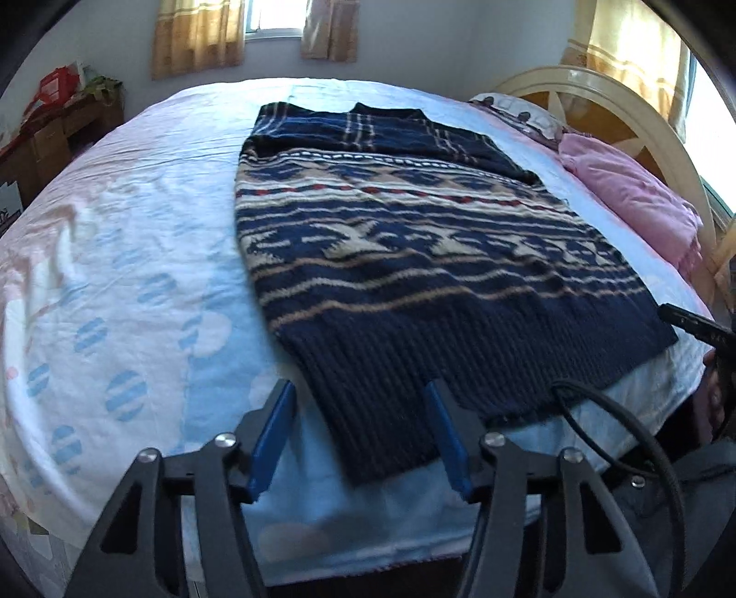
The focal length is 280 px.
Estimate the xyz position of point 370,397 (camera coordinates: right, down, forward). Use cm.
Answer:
(0.4, 3.6, 11.7)

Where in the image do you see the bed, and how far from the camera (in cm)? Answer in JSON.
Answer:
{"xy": [137, 257], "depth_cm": 17.2}

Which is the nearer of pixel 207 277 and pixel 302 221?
pixel 207 277

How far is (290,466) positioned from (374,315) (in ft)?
0.280

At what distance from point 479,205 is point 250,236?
23.1 cm

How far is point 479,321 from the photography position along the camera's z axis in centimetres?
15.5

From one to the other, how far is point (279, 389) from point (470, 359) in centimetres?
9.4

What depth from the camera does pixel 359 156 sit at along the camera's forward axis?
1.010 ft

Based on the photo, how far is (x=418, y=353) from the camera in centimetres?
13.5

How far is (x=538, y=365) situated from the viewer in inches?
5.52

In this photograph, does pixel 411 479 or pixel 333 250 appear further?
pixel 333 250

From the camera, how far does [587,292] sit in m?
0.194

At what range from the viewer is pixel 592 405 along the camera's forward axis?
138 mm

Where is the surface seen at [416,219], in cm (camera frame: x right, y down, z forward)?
(4.7, -8.0, 22.7)

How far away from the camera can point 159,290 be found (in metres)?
0.157

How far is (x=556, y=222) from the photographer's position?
285mm

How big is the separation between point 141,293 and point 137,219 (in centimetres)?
11.4

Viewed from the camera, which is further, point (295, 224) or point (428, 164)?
point (428, 164)
